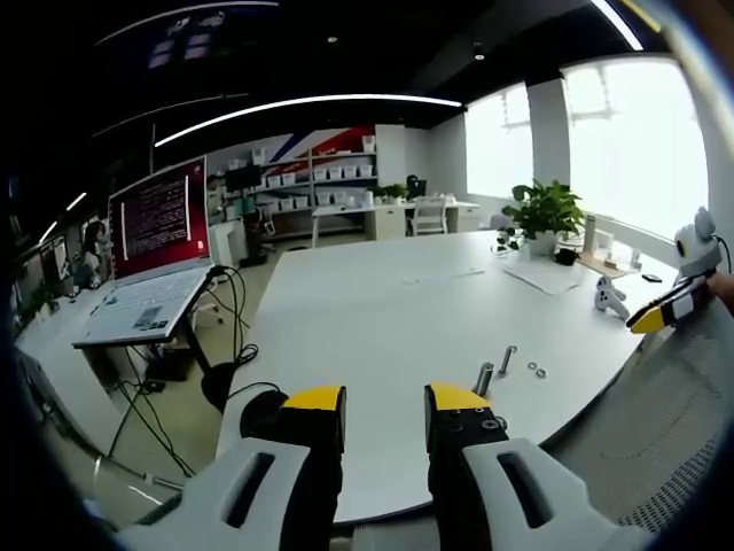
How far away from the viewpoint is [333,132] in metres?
5.137

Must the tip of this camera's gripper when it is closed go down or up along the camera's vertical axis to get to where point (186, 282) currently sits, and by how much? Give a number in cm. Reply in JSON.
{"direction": "up", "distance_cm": 4.2}

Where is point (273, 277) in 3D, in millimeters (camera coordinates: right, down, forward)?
(-422, -5, 878)

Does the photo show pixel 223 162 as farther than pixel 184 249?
Yes

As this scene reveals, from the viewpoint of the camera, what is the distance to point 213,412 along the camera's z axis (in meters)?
1.104

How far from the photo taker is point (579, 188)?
80.41 inches

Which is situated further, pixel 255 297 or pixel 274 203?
pixel 274 203

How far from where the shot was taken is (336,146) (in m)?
5.278

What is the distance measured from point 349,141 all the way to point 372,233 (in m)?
3.230

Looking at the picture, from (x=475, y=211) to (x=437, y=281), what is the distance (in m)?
3.019

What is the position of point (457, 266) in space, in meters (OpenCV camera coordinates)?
(0.280, -0.044, 0.874)

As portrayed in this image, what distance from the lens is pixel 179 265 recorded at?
0.399 m

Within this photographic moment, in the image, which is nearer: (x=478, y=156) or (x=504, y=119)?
(x=504, y=119)

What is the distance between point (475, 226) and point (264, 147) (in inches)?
204.94

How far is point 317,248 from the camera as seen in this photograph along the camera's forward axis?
1.240 m

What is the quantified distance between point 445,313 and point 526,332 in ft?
0.667

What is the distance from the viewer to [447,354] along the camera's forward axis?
43.1 cm

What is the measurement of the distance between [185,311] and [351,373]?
11.96 inches

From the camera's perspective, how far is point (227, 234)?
10.702 ft

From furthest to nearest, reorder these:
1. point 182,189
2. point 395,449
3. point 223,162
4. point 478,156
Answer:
point 223,162 > point 478,156 > point 182,189 > point 395,449

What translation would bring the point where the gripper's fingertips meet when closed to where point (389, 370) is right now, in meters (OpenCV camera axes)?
(0.016, 0.109, 0.278)

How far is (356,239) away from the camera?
4.701 metres

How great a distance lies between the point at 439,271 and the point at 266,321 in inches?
23.24

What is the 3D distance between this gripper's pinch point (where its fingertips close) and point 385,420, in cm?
23.3

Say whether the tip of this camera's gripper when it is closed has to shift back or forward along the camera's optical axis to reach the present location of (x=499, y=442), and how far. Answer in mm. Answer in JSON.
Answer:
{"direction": "back", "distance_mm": 66}

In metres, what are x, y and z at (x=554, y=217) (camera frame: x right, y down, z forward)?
(0.752, -0.266, 0.836)

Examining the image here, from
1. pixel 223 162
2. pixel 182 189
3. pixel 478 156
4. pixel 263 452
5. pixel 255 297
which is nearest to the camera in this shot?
pixel 263 452
